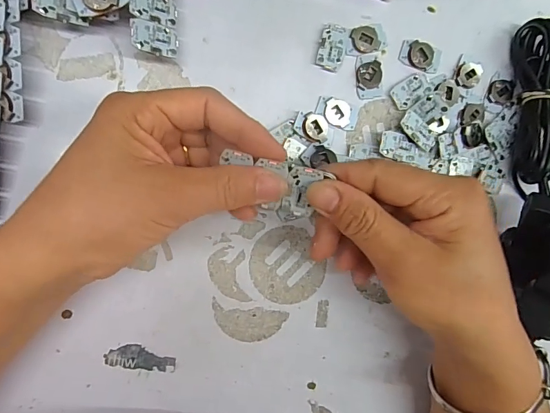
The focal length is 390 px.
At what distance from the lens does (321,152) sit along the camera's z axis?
259 mm

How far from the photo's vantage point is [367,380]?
288 millimetres

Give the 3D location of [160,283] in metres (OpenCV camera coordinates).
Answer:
(-0.077, 0.052, 0.259)

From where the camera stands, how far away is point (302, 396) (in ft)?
0.919

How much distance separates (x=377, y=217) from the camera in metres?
0.190

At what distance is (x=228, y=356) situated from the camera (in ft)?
0.884

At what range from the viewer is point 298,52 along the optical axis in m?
0.268

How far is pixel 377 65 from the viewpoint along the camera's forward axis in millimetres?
272

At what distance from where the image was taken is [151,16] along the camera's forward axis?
0.747 feet

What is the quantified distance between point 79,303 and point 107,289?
20mm

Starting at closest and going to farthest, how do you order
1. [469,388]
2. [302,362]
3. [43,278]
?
[43,278] → [469,388] → [302,362]

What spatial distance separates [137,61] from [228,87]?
0.060 meters

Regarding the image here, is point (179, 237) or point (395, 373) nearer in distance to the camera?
point (179, 237)

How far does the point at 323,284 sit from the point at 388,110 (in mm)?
132

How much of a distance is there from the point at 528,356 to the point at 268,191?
0.541ft

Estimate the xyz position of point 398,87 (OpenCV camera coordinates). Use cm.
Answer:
(8.7, -8.4, 27.6)

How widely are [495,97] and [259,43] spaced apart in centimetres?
17.7

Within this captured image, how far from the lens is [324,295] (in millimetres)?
279

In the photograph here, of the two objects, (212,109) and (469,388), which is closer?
(212,109)

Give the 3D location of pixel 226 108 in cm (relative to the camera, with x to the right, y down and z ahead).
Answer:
(-2.4, -4.7, 18.7)

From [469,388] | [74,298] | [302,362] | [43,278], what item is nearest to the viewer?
[43,278]

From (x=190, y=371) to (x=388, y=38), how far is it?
0.888 feet

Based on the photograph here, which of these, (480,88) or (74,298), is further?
(480,88)
